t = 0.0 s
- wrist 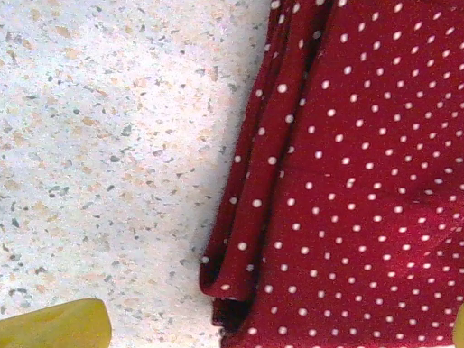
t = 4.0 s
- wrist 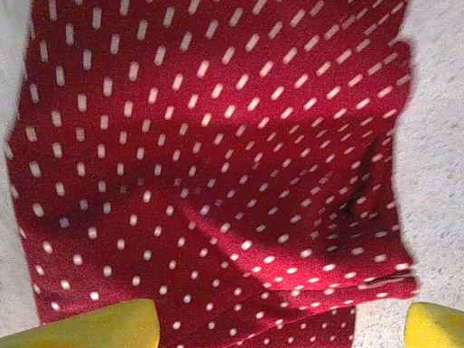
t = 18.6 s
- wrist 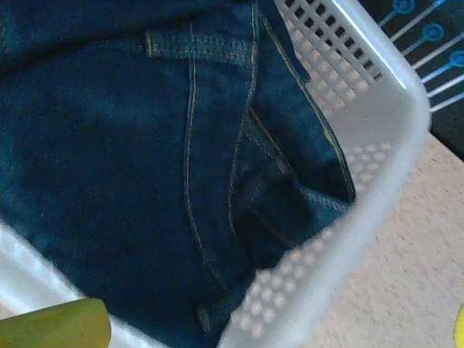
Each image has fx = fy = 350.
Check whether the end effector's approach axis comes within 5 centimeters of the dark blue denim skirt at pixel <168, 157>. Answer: no
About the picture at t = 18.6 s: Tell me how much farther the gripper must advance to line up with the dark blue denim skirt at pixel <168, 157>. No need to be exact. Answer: 11 centimeters
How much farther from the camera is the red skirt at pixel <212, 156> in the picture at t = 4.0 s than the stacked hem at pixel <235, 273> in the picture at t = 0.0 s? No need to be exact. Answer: 4 centimeters
